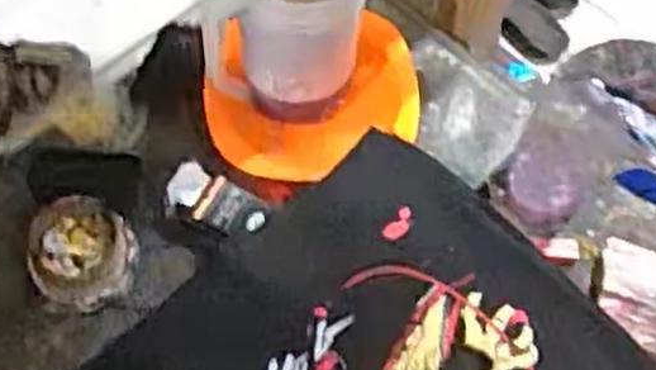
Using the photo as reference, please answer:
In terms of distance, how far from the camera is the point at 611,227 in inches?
38.13

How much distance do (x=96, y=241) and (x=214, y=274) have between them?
0.420 feet

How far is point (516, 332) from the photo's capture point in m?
0.830

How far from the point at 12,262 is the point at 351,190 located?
13.21 inches

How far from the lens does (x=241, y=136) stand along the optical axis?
95.0cm

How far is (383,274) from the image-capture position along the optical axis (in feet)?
2.766

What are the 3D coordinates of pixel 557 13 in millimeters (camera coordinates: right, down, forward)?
(525, -393, 2063)

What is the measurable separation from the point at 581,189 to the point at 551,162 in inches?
1.66

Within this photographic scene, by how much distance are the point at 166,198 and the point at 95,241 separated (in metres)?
0.080

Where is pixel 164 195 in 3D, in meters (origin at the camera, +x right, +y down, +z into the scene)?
(-0.164, 0.010, 0.905)

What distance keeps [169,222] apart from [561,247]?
0.402m

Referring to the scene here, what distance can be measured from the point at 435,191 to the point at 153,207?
283 mm

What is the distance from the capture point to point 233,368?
0.796m

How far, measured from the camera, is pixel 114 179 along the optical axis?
0.924m

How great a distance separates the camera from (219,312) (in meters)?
0.828

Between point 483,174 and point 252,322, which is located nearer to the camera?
point 252,322

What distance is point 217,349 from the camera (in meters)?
0.807

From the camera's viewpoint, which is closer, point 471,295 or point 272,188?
point 471,295

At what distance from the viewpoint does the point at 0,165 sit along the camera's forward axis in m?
0.960

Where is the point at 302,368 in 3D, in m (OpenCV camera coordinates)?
(-0.023, 0.155, 0.800)
